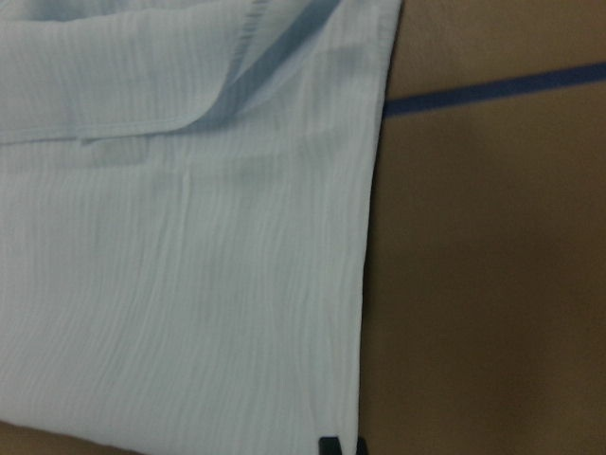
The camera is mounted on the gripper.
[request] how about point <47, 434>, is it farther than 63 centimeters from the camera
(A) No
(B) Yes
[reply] (A)
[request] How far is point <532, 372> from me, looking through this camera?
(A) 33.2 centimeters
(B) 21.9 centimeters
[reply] (B)
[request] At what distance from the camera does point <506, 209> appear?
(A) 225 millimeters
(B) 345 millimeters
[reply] (A)
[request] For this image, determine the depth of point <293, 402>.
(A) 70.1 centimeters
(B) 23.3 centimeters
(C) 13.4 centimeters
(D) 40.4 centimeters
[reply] (B)
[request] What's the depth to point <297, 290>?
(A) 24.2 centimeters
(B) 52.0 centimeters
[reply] (A)
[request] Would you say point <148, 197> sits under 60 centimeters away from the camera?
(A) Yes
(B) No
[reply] (A)
